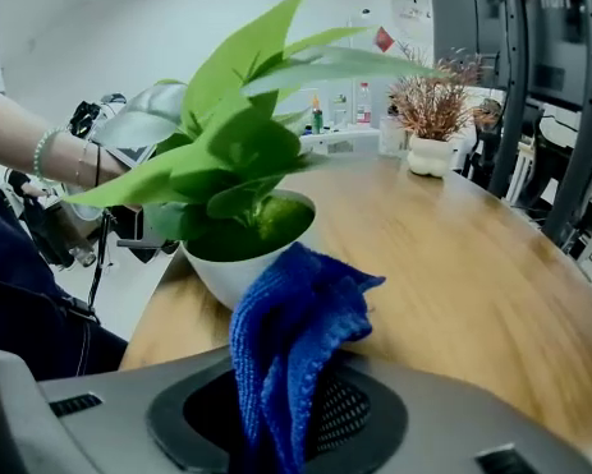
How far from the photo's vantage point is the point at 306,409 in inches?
2.59

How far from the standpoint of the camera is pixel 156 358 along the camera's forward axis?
128 millimetres

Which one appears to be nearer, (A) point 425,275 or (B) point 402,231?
(A) point 425,275

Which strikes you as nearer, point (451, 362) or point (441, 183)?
point (451, 362)

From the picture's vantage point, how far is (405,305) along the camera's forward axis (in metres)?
0.153

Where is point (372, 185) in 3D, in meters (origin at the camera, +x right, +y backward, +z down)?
(0.152, -0.367, -0.103)

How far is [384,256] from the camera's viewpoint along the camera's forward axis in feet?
0.681

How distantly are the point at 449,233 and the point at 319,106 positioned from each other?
0.849 meters

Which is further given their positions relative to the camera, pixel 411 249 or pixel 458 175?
pixel 458 175

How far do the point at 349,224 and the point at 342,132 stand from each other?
80.2 cm

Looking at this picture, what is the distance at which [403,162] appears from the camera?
481 mm

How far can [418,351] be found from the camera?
0.390 feet

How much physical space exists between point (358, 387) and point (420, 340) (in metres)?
0.104

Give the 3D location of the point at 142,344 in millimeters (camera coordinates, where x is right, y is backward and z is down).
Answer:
(-149, -139, 103)

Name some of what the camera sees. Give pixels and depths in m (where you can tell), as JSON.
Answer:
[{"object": "flower pot", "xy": [246, 272]}, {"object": "blue cloth", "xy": [293, 334], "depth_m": 0.084}]

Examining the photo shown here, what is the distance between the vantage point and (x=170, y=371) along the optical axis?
5.9 centimetres

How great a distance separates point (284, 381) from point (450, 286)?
0.598ft

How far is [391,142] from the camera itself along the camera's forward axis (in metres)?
0.492
